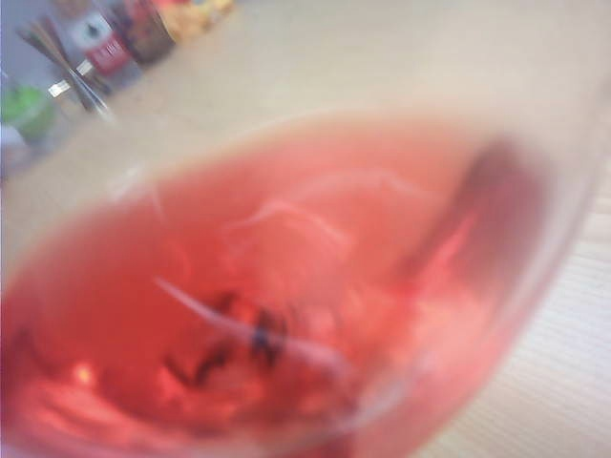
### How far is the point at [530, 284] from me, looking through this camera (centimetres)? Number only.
21.0

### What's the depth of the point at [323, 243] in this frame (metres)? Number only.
0.279

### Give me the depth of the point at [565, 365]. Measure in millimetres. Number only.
167

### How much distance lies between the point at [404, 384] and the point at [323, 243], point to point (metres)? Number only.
0.109

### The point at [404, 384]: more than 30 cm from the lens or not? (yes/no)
no

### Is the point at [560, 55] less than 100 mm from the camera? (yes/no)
no

